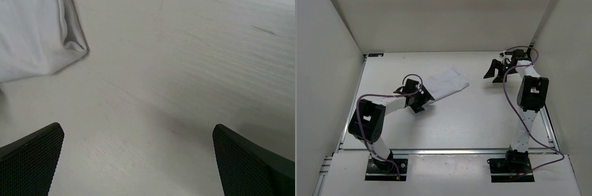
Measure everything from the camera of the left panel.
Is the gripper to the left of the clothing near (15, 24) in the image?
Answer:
No
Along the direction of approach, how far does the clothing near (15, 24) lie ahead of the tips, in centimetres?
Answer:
18.5 cm
